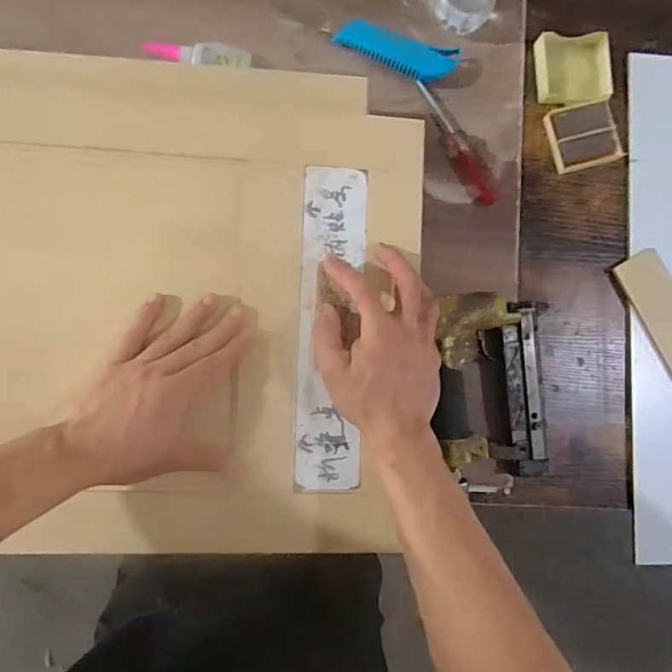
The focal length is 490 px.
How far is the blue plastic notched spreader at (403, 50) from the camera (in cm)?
50.7
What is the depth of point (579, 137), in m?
0.522
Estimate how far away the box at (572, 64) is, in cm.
53.0
